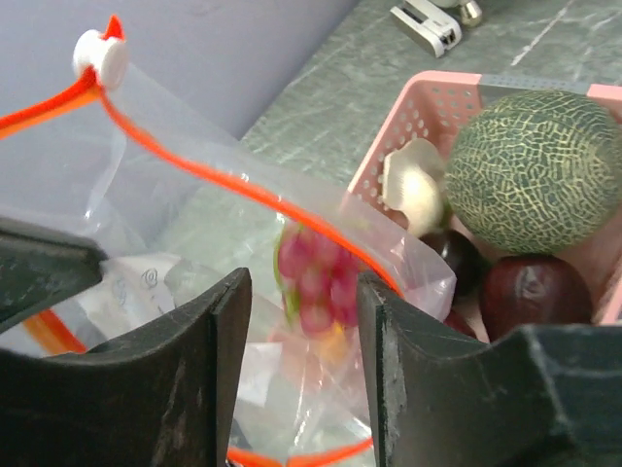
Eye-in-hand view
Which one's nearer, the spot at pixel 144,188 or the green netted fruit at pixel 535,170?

Should be the green netted fruit at pixel 535,170.

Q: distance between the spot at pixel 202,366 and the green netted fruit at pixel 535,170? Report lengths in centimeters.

Somewhere around 22.4 cm.

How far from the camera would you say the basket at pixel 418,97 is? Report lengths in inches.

I'd say 14.2 in.

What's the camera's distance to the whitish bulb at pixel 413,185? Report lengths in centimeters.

34.4 cm or so.

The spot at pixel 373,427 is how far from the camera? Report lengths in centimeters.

Around 10.8 cm.

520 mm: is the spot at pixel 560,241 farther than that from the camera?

no

